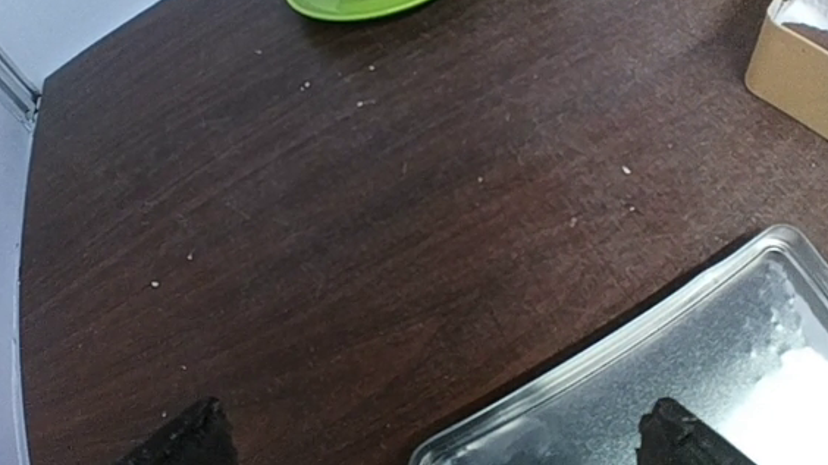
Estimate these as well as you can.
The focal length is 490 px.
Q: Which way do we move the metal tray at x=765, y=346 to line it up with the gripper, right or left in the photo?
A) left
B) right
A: A)
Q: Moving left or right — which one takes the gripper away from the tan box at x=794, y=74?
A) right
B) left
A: B)
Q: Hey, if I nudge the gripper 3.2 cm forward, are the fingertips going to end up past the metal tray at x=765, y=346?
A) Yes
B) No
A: B)
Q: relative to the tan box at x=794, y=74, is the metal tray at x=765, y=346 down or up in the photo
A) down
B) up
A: A)
